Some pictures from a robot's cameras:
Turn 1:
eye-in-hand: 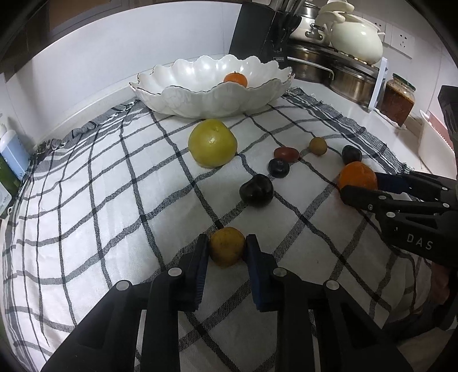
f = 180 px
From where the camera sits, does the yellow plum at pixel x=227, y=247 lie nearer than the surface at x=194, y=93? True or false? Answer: True.
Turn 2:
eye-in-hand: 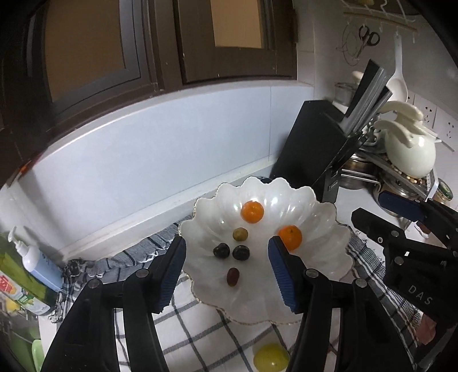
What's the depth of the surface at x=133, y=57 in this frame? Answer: 26.1 centimetres.
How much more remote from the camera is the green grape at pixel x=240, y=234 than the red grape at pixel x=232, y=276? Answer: 5.6 centimetres.
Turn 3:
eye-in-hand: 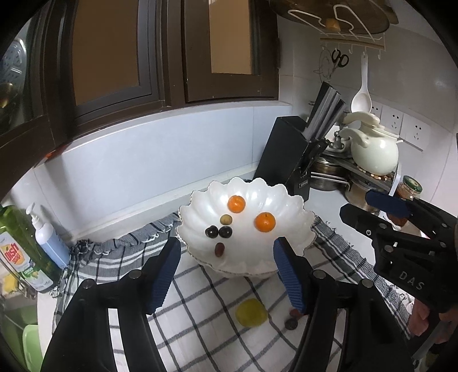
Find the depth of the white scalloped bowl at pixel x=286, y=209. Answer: 40.9 centimetres.
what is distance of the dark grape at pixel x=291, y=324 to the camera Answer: 21.0 centimetres.
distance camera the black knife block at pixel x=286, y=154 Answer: 40.1 centimetres.
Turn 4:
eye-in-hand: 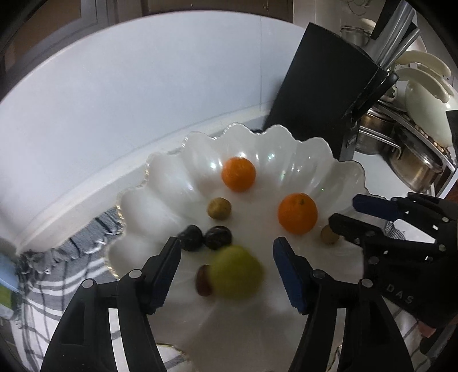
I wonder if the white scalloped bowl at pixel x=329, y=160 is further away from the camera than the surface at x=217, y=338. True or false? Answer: True.
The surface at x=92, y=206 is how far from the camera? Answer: 21.1 centimetres.
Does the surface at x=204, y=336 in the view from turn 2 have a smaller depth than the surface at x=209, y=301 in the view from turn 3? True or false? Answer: True.
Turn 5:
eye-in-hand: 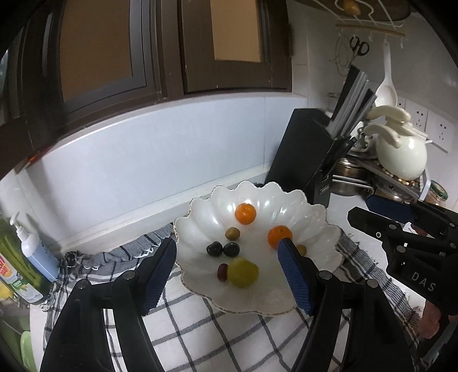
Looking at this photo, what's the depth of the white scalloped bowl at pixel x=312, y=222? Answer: 31.0 centimetres.
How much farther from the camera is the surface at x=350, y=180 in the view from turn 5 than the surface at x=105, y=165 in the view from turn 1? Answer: 18.5 centimetres.
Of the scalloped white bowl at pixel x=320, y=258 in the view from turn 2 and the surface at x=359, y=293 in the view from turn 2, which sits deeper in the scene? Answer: The scalloped white bowl at pixel x=320, y=258 in the view from turn 2.
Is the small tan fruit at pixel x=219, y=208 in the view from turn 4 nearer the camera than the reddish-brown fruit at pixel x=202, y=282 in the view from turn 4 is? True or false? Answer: False.
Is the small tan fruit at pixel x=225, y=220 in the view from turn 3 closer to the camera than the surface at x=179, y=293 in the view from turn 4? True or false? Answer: False.
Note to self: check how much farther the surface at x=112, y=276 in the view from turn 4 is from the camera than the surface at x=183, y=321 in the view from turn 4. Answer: 5.1 centimetres.
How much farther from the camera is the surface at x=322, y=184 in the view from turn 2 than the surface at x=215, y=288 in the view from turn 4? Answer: 16.8 centimetres.
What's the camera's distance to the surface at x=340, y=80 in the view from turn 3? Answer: 38.7 centimetres.
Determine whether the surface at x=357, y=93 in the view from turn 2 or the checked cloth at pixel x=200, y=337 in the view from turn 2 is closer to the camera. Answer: The surface at x=357, y=93 in the view from turn 2.
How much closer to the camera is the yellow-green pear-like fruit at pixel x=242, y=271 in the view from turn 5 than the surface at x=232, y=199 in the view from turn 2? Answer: 11.7 centimetres.
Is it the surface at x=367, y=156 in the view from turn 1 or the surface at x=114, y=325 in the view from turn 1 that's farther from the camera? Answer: The surface at x=367, y=156 in the view from turn 1.
